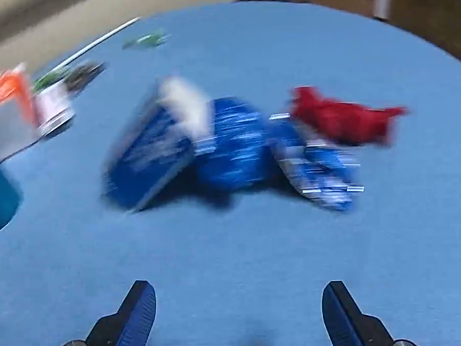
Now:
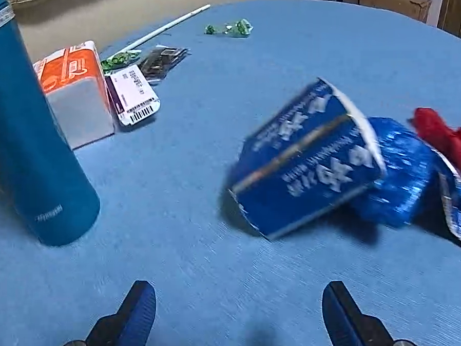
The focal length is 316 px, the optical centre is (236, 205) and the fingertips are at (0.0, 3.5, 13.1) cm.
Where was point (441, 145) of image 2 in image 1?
[308, 116]
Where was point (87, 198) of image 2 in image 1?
[8, 195]
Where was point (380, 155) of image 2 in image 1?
[210, 127]
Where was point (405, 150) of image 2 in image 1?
[233, 122]
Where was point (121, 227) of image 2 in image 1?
[33, 215]
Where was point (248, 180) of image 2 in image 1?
[113, 163]
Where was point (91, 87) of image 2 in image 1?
[15, 105]
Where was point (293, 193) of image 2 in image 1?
[136, 169]
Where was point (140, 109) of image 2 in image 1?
[56, 119]
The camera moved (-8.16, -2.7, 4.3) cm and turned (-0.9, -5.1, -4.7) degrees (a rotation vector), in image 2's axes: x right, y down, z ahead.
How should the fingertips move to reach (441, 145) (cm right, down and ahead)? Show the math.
Same point in image 1: (308, 116)
Lens distortion: too large to triangulate
Estimated depth: about 23.3 cm
Right of the camera: about 18.1 cm
Down from the camera: about -5.4 cm
Offset = (right, down, depth) - fingertips = (18.1, -5.4, 23.3) - (0.0, 3.5, 13.1) = (18.1, -8.9, 10.2) cm
Between the fingers? no
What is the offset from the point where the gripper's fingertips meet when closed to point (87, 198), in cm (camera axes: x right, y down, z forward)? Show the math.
Same point in image 1: (8, 195)
Lens distortion: too large to triangulate
Estimated depth: about 22.4 cm
Right of the camera: about -11.5 cm
Down from the camera: about -0.6 cm
Offset = (right, down, depth) - fingertips = (-11.5, -0.6, 22.4) - (0.0, 3.5, 13.1) = (-11.5, -4.1, 9.3) cm
Between the fingers? no
